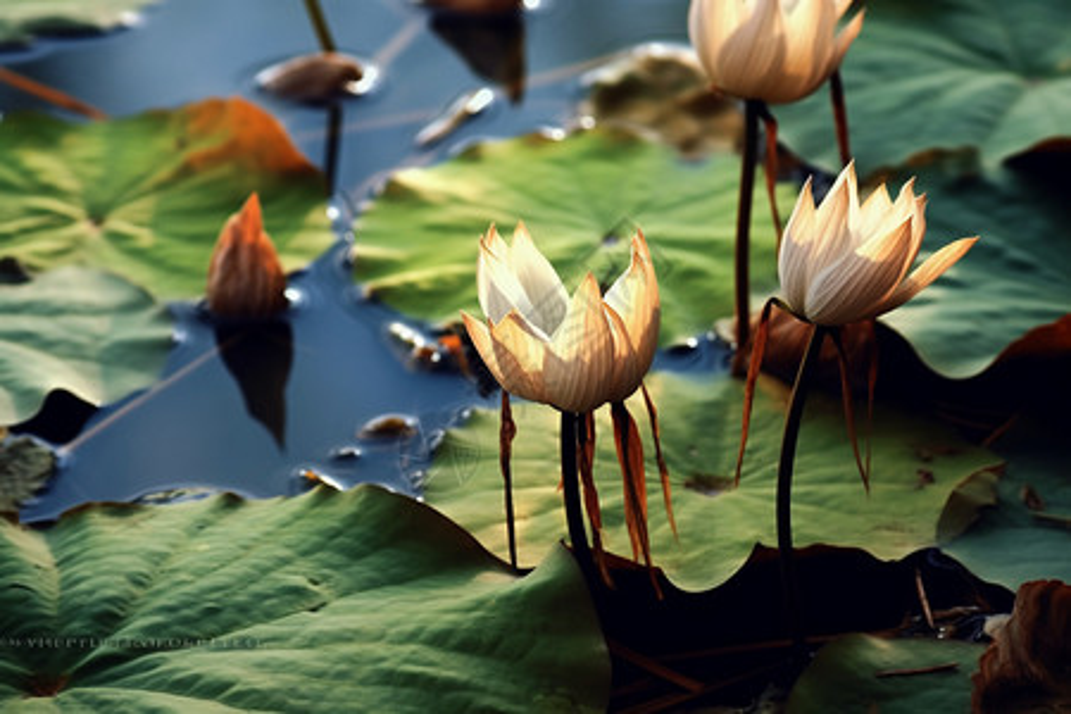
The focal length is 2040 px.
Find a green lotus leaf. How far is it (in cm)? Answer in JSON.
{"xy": [708, 479], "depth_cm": 121.9}
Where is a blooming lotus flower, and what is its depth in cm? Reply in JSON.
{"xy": [857, 253], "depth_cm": 100.8}
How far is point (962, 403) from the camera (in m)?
1.32
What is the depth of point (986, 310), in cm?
128.7
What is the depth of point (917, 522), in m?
1.18
